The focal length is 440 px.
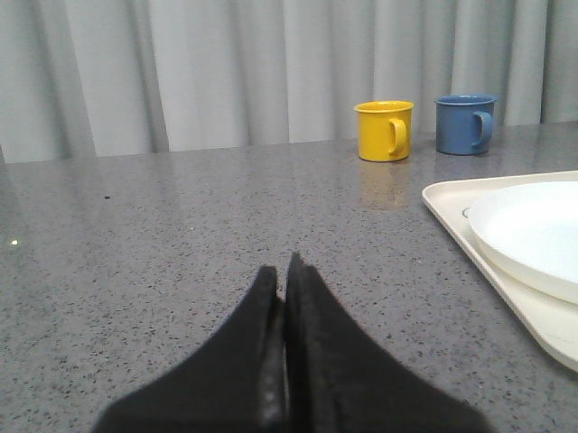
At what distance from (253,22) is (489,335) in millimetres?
568

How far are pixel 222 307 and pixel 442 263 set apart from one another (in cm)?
15.9

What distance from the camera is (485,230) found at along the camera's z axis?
1.140ft

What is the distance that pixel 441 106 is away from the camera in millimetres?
572

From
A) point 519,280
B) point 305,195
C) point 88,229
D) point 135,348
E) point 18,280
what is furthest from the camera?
point 305,195

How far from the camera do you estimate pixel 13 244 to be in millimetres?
421

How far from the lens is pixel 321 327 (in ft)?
0.273

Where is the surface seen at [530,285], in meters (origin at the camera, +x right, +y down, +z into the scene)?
(0.148, 0.055, 0.275)

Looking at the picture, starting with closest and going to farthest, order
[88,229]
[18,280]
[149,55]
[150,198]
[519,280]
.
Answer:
[519,280] < [18,280] < [88,229] < [150,198] < [149,55]

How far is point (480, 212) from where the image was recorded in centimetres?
36.2

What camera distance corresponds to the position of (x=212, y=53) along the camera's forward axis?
0.671 meters

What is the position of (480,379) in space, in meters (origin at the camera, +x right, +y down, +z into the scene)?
(0.092, 0.088, 0.215)

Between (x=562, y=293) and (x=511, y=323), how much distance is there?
36 millimetres

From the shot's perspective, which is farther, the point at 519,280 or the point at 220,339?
the point at 519,280

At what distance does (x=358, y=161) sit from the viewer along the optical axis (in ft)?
1.940

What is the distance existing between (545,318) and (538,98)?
56.6 cm

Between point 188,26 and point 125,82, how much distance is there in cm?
13.1

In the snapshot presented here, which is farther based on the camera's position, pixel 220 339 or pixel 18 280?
pixel 18 280

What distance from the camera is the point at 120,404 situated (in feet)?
0.195

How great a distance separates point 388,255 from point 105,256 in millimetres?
235

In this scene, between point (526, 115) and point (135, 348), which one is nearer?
point (135, 348)

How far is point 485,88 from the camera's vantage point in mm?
705

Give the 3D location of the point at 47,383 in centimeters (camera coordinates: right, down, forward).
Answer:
(-12.9, 9.9, 23.7)
